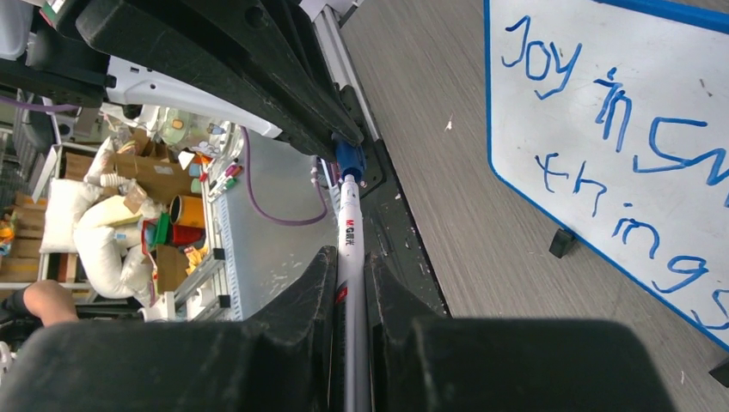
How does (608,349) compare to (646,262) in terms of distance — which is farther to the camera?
(646,262)

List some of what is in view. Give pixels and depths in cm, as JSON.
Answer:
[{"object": "marker", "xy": [351, 233], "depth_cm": 14.1}]

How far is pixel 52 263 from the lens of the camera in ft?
10.780

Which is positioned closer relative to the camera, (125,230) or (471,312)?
(471,312)

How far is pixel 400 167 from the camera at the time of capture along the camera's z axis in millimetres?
531

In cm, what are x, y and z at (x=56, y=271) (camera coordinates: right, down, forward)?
(-270.7, 54.4, 327.6)

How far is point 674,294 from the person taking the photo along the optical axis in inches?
10.73

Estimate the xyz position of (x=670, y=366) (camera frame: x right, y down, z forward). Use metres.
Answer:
(0.250, 0.126, 0.297)

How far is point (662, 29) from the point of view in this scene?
182 millimetres

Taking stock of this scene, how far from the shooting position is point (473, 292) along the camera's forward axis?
42.6 centimetres

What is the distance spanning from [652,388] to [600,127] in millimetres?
265

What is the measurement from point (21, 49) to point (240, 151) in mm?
540

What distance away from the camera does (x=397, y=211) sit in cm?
52.1

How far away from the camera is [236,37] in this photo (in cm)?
14.6

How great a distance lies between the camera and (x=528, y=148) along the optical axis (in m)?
0.328

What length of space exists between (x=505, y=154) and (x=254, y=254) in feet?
1.885

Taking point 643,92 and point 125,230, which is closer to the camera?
point 643,92

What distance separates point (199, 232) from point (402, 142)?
2647 mm
